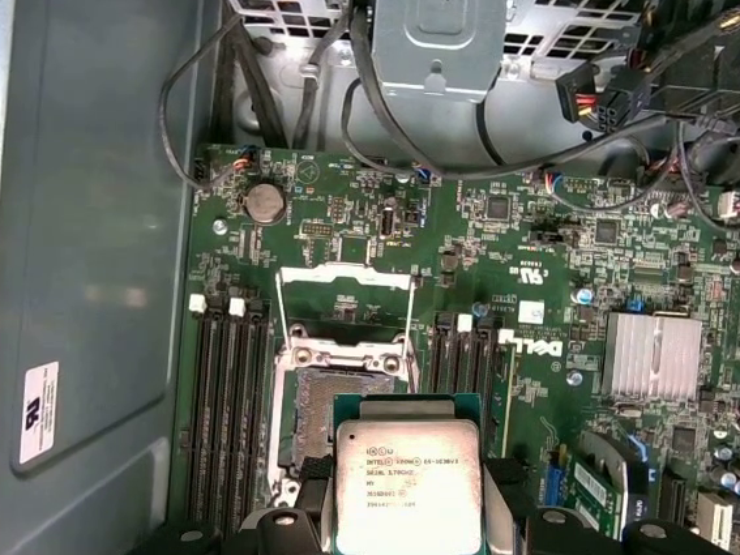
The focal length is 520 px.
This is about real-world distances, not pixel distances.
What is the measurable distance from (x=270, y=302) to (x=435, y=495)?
0.155 meters

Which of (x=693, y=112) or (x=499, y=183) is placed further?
(x=499, y=183)

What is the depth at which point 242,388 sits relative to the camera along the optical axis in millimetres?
277

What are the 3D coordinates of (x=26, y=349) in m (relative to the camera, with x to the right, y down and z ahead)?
(-0.107, 0.022, 0.161)

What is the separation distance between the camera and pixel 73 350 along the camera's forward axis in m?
0.187

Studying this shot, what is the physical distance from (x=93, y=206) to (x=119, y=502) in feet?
0.452

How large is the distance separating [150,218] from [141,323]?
0.158ft

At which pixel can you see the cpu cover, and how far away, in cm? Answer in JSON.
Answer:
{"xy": [346, 274], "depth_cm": 27.5}

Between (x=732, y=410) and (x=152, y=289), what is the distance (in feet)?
0.998

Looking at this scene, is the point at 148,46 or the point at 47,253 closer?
the point at 47,253

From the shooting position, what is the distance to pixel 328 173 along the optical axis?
0.274 m

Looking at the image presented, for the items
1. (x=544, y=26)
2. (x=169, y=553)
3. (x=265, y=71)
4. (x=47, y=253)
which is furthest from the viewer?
(x=265, y=71)

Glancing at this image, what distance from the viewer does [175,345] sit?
27.3 cm

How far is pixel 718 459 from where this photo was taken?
26.9 centimetres

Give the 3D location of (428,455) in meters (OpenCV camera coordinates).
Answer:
(0.017, 0.051, 0.149)

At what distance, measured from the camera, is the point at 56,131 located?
6.53 inches

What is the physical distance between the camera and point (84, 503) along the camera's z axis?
0.673ft

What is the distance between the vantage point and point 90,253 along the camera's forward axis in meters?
0.192

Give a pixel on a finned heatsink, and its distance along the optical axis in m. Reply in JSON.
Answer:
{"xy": [650, 351], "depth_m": 0.261}
